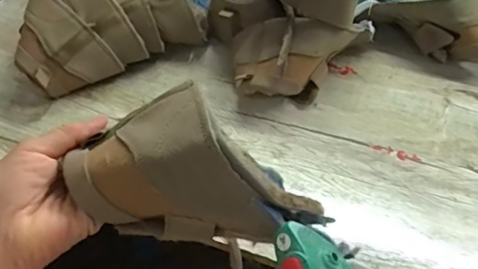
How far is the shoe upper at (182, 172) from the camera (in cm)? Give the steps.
Edge pixels: (77, 203), (320, 203)
Real span ≈ 16.3 cm
Span in the image = 320 − 77 = 243 px
Focal length ≈ 480 px
Distance from the camera = focal length × real span / span in the image = 480 × 16.3 / 243 = 32.2 cm
